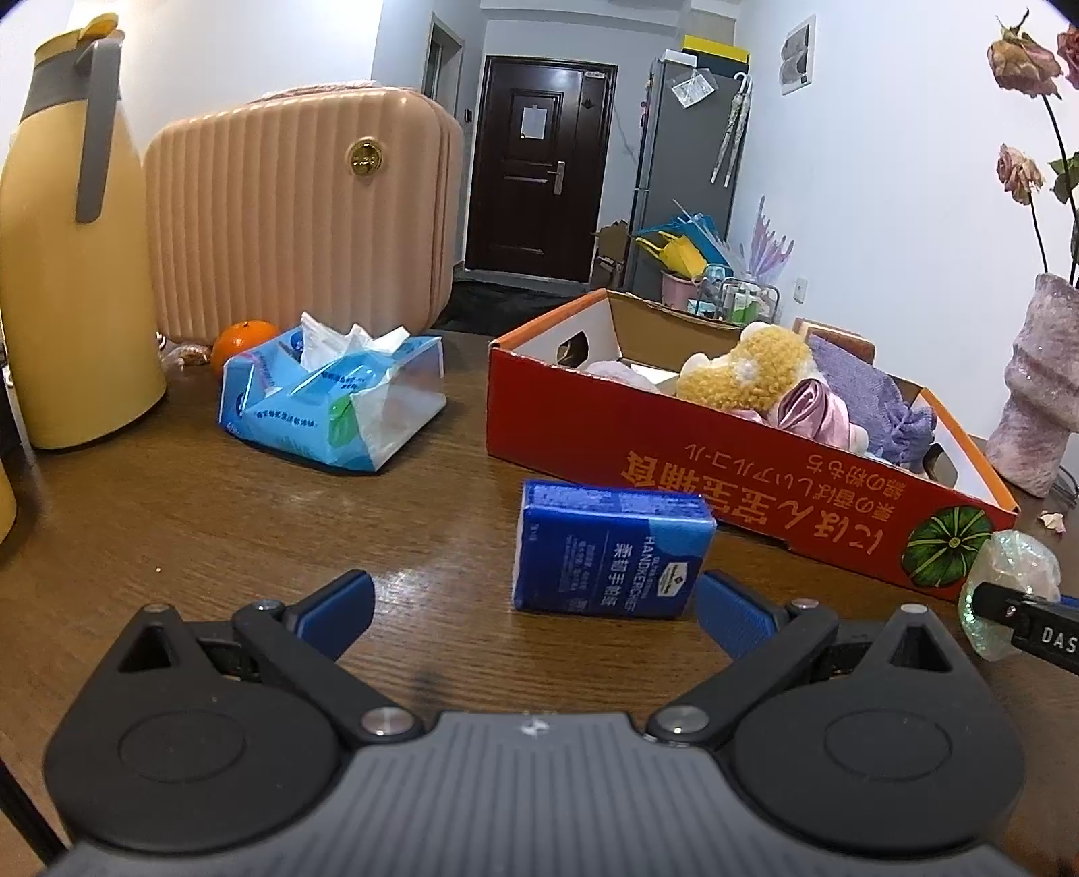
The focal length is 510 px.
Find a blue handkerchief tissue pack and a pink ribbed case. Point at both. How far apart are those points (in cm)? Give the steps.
Blue handkerchief tissue pack: pixel (607, 556), depth ≈ 18.6 cm
Pink ribbed case: pixel (303, 216), depth ≈ 33.7 cm
Difference across the image ≈ 30.8 cm
Depth difference = 33.7 - 18.6 = 15.1 cm
Total distance = √(difference across the image² + depth difference²) = √(30.8² + 15.1²) = 34.3 cm
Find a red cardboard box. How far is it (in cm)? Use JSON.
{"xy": [742, 465], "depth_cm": 24.3}
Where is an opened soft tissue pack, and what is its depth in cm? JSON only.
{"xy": [330, 398], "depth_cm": 27.1}
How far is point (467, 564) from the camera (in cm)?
22.6
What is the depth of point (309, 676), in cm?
6.8
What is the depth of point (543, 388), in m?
0.271
